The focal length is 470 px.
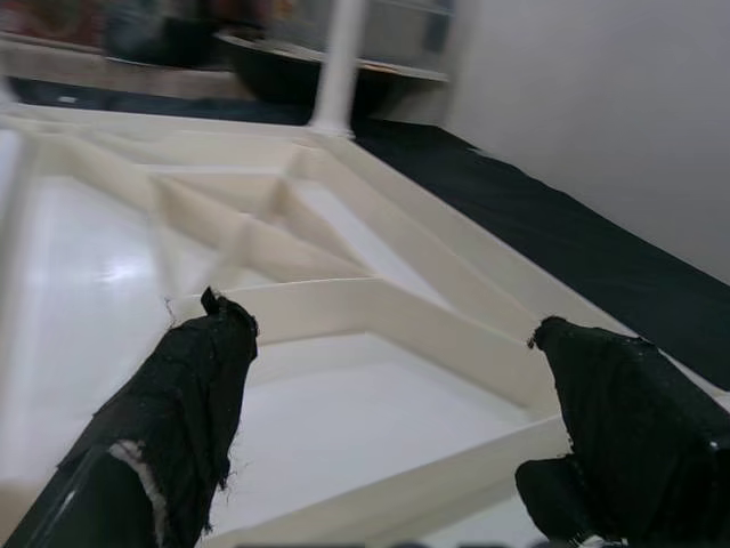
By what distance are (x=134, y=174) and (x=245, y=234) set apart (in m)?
0.121

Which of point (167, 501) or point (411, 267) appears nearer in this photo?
point (167, 501)

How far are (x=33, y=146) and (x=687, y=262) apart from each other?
67.4cm

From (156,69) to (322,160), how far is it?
0.656 m

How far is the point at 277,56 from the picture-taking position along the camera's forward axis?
0.769 meters

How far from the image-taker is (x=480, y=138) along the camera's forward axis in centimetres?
81.9

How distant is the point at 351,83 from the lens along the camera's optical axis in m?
0.526

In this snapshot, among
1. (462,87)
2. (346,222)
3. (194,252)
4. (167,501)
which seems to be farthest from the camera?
(462,87)

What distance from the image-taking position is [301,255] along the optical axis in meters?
0.299

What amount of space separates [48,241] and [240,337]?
0.239 meters

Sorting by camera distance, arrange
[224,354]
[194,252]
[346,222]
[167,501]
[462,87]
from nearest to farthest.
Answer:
[167,501]
[224,354]
[194,252]
[346,222]
[462,87]

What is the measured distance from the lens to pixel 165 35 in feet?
2.997

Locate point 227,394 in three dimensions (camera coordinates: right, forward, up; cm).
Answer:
(-2.5, 8.3, -2.1)

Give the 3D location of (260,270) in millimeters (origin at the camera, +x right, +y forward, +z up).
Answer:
(-69, 293, 3)

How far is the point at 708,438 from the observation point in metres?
0.060

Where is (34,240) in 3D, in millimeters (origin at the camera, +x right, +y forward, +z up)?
(-190, 264, 20)

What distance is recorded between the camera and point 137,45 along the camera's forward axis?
2.960ft

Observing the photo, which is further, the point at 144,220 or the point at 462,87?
the point at 462,87

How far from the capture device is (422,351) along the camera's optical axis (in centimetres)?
25.2

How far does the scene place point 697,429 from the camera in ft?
0.203

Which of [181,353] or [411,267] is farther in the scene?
[411,267]

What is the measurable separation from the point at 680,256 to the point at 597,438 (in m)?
0.590

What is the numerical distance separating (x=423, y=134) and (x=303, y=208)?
512 mm
